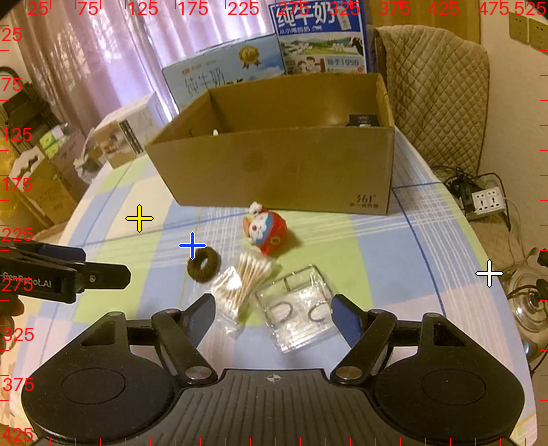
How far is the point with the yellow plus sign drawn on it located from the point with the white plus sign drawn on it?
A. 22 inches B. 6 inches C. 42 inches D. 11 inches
A

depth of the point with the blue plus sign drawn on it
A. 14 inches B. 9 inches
A

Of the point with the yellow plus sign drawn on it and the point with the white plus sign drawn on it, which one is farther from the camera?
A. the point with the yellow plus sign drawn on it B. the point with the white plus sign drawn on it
A

